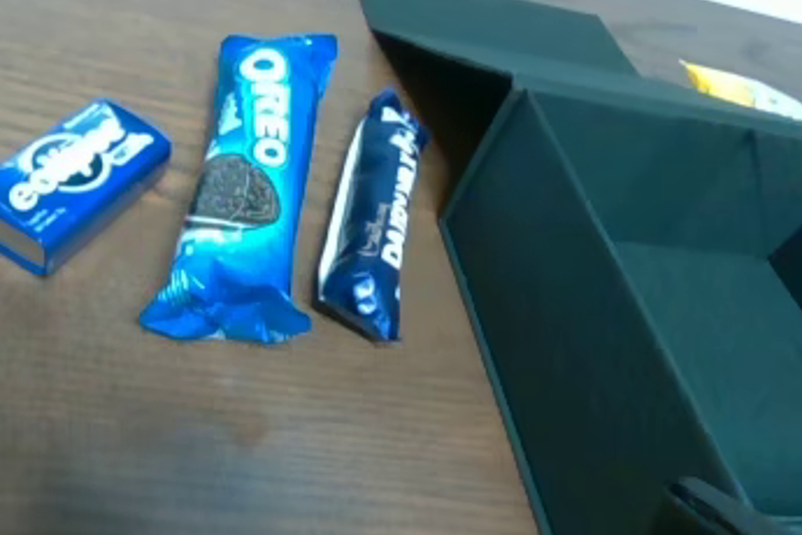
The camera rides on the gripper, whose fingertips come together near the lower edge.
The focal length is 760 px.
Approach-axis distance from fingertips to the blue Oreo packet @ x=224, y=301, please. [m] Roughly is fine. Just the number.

0.15

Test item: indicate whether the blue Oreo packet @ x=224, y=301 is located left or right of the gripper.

left

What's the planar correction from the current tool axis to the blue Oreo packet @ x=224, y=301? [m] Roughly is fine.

0.02 to the left, 0.06 down

